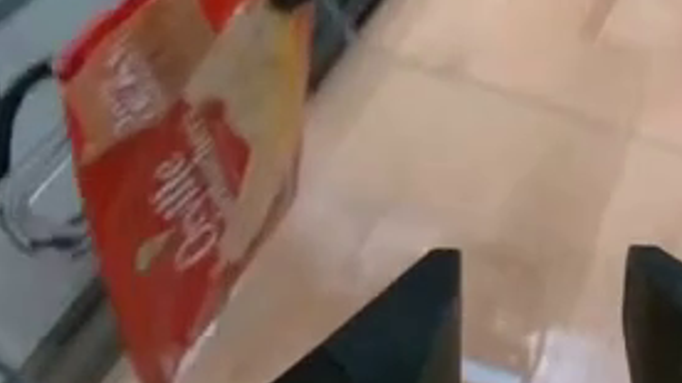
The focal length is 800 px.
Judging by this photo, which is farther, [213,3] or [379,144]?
[379,144]

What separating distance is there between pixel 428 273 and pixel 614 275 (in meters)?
0.266

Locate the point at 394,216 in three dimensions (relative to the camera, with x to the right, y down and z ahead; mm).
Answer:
(25, 11, 364)

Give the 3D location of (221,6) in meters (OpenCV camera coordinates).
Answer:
(-0.031, -0.049, 0.216)

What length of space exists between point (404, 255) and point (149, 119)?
0.167 meters

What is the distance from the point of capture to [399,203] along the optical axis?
368 mm

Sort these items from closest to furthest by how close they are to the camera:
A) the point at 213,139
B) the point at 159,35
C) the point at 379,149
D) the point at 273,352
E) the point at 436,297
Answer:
the point at 436,297 < the point at 159,35 < the point at 213,139 < the point at 273,352 < the point at 379,149

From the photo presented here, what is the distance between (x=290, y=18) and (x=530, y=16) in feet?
0.775

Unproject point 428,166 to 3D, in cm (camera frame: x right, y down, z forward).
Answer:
(4.3, -1.2, 38.2)

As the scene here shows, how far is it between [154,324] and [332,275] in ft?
0.347

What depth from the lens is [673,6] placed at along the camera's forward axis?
0.457 meters

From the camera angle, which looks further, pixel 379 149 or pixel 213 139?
pixel 379 149

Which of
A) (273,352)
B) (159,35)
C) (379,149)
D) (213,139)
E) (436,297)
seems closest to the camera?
(436,297)

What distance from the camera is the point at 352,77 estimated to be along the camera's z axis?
0.422m

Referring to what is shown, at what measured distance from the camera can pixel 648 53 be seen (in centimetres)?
42.9

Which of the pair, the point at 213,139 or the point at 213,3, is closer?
the point at 213,3

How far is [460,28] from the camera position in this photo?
446 mm

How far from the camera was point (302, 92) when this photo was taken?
28.7 cm

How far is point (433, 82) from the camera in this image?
1.373 ft

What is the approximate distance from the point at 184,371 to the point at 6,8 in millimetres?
1666

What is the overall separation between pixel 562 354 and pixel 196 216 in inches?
6.23

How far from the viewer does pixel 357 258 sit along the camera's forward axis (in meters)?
0.350

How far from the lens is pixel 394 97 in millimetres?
412
